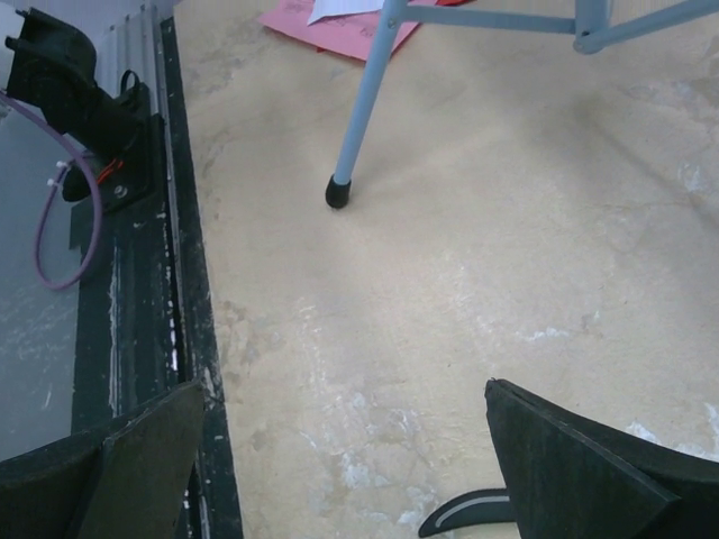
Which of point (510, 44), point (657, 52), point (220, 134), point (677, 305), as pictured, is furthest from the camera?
point (220, 134)

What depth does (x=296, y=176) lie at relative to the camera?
17.71 inches

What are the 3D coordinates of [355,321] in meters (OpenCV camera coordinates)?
(-0.003, 0.038, 0.358)

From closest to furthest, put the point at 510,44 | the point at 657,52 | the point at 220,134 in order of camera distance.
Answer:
the point at 657,52 < the point at 510,44 < the point at 220,134

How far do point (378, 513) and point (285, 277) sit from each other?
19.2cm

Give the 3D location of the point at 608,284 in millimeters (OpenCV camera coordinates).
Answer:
(152, 9, 299)

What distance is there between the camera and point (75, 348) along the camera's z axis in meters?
0.453

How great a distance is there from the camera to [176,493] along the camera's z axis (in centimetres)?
11.9

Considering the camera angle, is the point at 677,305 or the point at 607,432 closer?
the point at 607,432

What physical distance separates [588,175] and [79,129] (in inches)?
19.14

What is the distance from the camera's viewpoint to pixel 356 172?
0.422 meters

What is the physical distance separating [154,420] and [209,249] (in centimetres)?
36.2

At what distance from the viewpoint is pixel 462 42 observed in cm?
44.2

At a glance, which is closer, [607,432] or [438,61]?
[607,432]

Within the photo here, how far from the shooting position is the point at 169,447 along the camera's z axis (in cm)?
11.4

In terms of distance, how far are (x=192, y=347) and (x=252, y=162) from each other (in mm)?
191

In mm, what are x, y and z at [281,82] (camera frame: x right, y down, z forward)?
(-84, -200, 522)

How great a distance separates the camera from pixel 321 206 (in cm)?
42.1

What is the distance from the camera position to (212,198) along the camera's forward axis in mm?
485

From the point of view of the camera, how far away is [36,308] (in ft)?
1.664

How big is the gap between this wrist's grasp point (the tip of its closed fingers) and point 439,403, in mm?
177

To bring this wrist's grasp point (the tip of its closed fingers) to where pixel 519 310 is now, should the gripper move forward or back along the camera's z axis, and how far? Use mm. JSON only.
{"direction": "forward", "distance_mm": 168}

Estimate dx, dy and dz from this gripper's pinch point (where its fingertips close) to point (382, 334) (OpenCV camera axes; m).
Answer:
(0.021, 0.008, 0.199)

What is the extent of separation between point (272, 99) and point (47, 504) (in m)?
0.499

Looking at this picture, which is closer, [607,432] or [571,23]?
[607,432]

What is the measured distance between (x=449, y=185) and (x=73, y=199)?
448 millimetres

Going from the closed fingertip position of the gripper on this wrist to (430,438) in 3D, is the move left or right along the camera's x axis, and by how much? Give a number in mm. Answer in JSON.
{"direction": "right", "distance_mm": 49}
